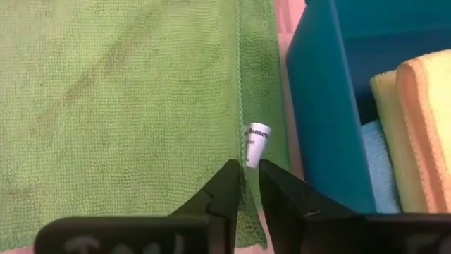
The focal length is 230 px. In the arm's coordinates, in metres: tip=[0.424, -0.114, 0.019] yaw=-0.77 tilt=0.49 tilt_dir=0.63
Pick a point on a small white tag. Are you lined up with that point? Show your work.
Small white tag: pixel (258, 130)
Going straight down, the gripper lands at: (245, 166)
Offset right in the image ≈ 0.008 m
Offset up in the image ≈ 0.019 m
Image right, in the arm's axes = (cos(yaw), sin(yaw)) = (cos(-0.77), sin(-0.77)) = (0.718, -0.696)
Image up, in the arm's axes = (-sin(yaw), cos(yaw)) = (0.696, 0.718)
Move = offset right × image right + offset up × image up = 0.008 × (0.718, -0.696) + 0.019 × (0.696, 0.718) = (0.019, 0.008) m
Goal = tip + move = (0.424, -0.114) + (0.019, 0.008) = (0.443, -0.106) m
Length of the move = √(0.019² + 0.008²) = 0.021 m
Lined up (within 0.02 m)? 0.021 ≥ 0.02, so no
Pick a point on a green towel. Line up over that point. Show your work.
Green towel: pixel (139, 78)
Going straight down, the gripper lands at: (245, 166)
Offset right in the image ≈ -0.059 m
Offset up in the image ≈ 0.051 m
Image right, in the arm's axes = (cos(yaw), sin(yaw)) = (cos(-0.77), sin(-0.77)) = (0.718, -0.696)
Image up, in the arm's axes = (-sin(yaw), cos(yaw)) = (0.696, 0.718)
Move = offset right × image right + offset up × image up = -0.059 × (0.718, -0.696) + 0.051 × (0.696, 0.718) = (-0.007, 0.078) m
Goal = tip + move = (0.424, -0.114) + (-0.007, 0.078) = (0.417, -0.036) m
Length of the move = √((-0.007)² + 0.078²) = 0.078 m
Lined up before moving (within 0.02 m)? 0.078 ≥ 0.02, so no
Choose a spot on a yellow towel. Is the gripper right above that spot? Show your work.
Yellow towel: pixel (423, 75)
Going straight down, the gripper lands at: (245, 166)
Offset right in the image ≈ 0.078 m
Offset up in the image ≈ 0.041 m
Image right, in the arm's axes = (cos(yaw), sin(yaw)) = (cos(-0.77), sin(-0.77)) = (0.718, -0.696)
Image up, in the arm's axes = (-sin(yaw), cos(yaw)) = (0.696, 0.718)
Move = offset right × image right + offset up × image up = 0.078 × (0.718, -0.696) + 0.041 × (0.696, 0.718) = (0.085, -0.025) m
Goal = tip + move = (0.424, -0.114) + (0.085, -0.025) = (0.509, -0.139) m
Length of the move = √(0.085² + (-0.025)²) = 0.089 m
Lined up (within 0.02 m)? 0.089 ≥ 0.02, so no
